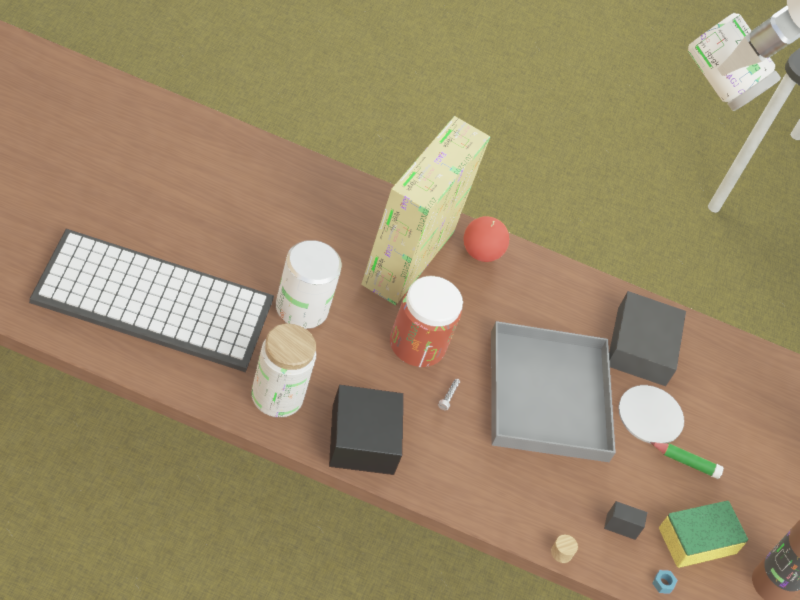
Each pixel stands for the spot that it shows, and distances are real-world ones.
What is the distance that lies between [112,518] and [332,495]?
0.403m

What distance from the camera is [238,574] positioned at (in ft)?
8.212

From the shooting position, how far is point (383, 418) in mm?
1837

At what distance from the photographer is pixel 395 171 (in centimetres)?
315.9

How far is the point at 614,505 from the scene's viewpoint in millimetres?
1854

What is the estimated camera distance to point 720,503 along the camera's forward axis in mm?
1885

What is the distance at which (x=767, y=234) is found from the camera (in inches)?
129.50

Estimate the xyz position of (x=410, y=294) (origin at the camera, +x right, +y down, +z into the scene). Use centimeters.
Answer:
(1.4, -0.7, 189.2)

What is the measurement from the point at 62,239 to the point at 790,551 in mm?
1043

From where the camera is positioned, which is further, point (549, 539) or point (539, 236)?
point (539, 236)

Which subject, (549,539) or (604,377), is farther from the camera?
(604,377)

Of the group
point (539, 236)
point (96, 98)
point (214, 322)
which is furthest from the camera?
point (539, 236)

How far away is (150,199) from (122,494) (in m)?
0.722

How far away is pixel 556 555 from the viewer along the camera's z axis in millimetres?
1821

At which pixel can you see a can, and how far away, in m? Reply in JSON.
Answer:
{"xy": [308, 283], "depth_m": 1.875}

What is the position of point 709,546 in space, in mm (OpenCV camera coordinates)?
(400, 319, 1841)

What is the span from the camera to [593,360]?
2031mm

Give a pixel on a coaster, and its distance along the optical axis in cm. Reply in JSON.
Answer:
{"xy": [651, 414], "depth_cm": 199.4}

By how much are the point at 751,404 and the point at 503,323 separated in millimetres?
381
